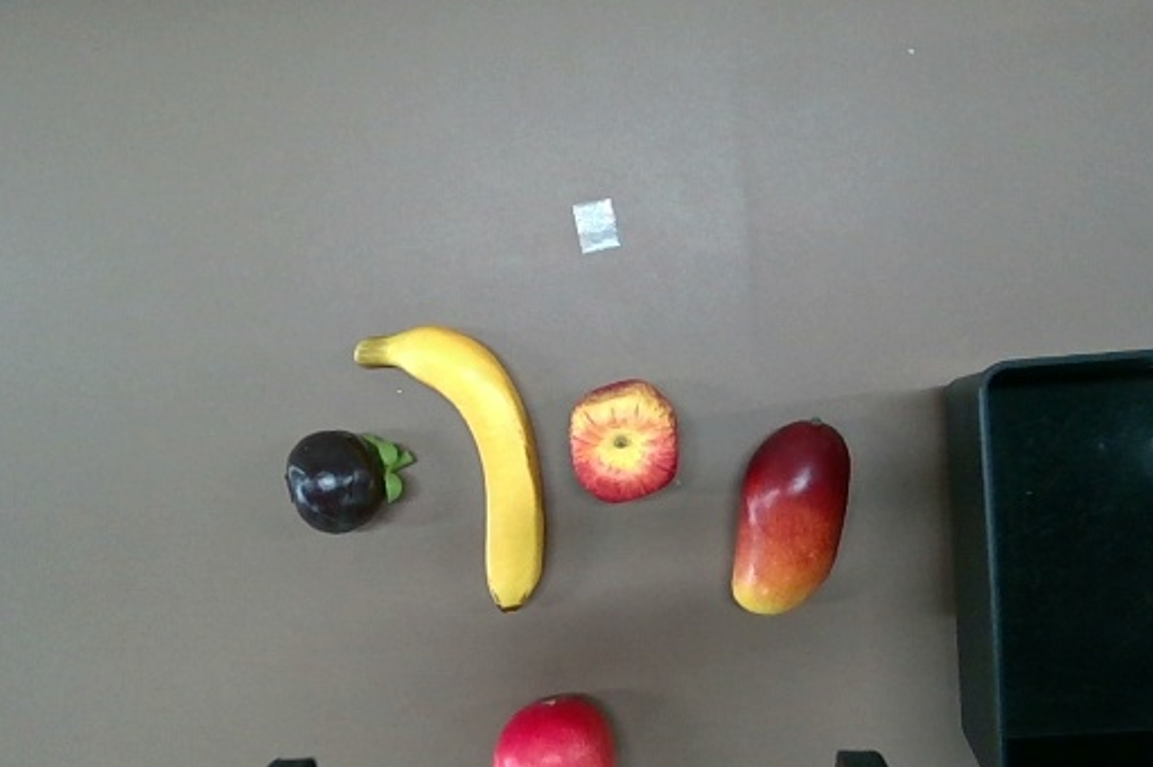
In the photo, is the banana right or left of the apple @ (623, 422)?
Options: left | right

left

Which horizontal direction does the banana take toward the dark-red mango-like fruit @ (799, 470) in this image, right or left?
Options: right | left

right

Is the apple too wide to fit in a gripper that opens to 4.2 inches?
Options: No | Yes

No

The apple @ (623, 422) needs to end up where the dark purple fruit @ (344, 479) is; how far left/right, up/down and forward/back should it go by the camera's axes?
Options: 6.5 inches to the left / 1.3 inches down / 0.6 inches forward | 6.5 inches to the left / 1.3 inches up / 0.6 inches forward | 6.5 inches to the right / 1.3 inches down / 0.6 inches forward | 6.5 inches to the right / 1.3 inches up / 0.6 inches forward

6.5 inches to the left / 1.3 inches down / 0.6 inches forward

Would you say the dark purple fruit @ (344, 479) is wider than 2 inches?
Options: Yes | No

Yes

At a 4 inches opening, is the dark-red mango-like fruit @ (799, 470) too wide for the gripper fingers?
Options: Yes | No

No

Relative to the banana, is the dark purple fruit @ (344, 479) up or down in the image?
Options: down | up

down

